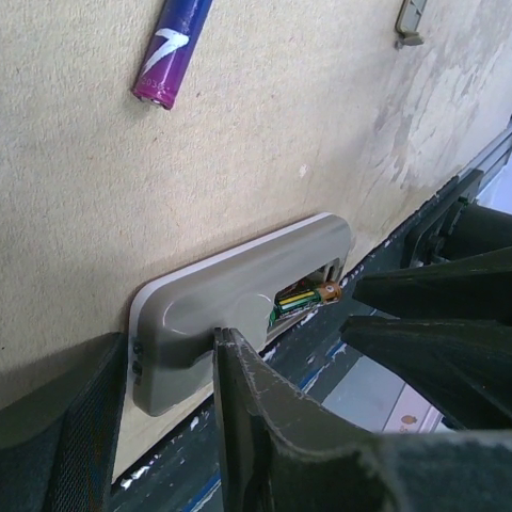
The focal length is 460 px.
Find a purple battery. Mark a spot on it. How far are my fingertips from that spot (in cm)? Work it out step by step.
Where the fingertips would meet: at (175, 335), depth ≈ 14.8 cm
Purple battery: at (181, 43), depth ≈ 10.8 cm
Ahead = object depth - fingertip depth = 10.8 - 14.8 = -4.0 cm
Right of the fingertips ≈ 0.4 cm
Down from the fingertips ≈ -7.6 cm
Distance = sqrt(ahead^2 + right^2 + down^2) = sqrt((-4.0)^2 + 0.4^2 + (-7.6)^2) = 8.6 cm
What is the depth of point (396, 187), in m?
0.317
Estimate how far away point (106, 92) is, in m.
0.109
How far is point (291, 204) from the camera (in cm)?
20.6
